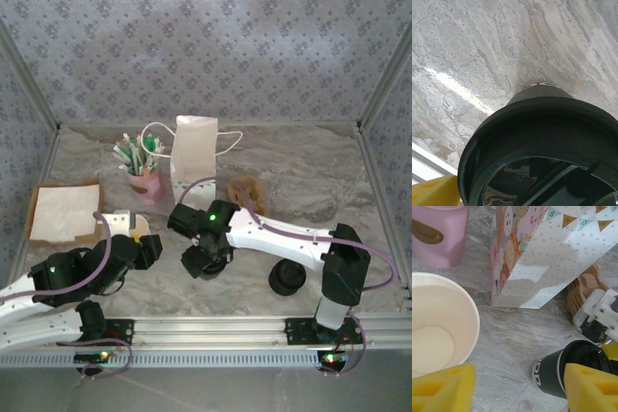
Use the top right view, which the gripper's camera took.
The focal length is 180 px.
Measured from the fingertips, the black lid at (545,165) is 1.9 cm away.
